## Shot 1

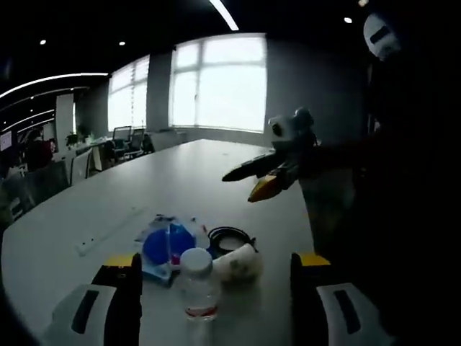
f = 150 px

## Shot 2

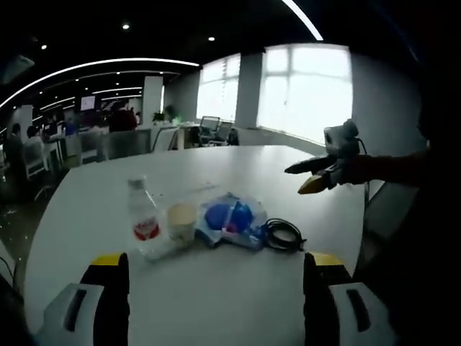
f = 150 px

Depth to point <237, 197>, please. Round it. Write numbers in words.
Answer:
nineteen inches
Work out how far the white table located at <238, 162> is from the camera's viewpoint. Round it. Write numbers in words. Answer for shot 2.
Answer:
thirty-one inches
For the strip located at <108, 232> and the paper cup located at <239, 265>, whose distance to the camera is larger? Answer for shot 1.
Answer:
the strip
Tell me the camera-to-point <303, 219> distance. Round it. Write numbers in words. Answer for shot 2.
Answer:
sixteen inches
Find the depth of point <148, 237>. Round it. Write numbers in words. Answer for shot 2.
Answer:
ten inches
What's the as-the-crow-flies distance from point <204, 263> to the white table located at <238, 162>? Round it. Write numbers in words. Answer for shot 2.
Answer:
twenty-three inches
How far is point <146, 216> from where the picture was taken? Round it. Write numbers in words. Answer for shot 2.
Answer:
nine inches
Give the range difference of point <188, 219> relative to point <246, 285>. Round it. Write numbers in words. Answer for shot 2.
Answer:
two inches
